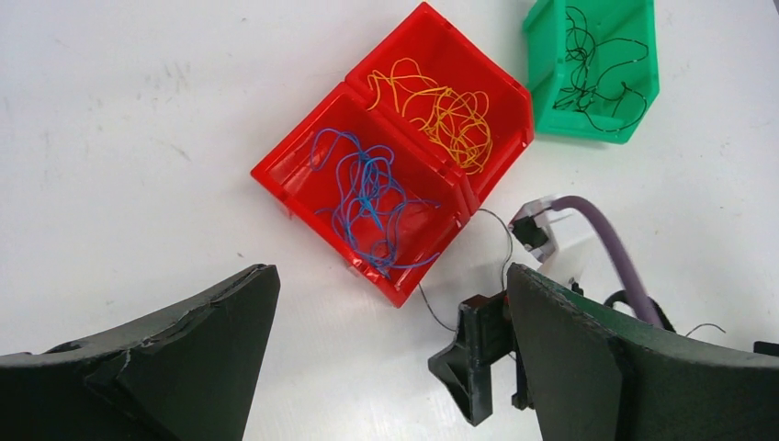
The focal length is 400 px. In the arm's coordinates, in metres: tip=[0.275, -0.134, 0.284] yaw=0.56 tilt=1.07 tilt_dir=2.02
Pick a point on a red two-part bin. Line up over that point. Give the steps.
Red two-part bin: at (425, 40)
Where the gripper would land: (344, 289)
Gap right in the image ≈ 0.071 m
Gap up in the image ≈ 0.246 m
Image right, in the arm's axes = (cos(yaw), sin(yaw)) = (cos(0.56), sin(0.56)) = (0.847, 0.531)
Image up, in the arm's axes = (-sin(yaw), cos(yaw)) = (-0.531, 0.847)
Move = gap right · image right + gap up · image up = 0.071 · (0.847, 0.531) + 0.246 · (-0.531, 0.847) = (-0.070, 0.246) m
Target = tip + move = (0.275, -0.134) + (-0.070, 0.246) = (0.205, 0.112) m
Length of the move = √((-0.070)² + 0.246²) = 0.256 m
Lined up before the move (within 0.02 m)? 0.256 ≥ 0.02, so no
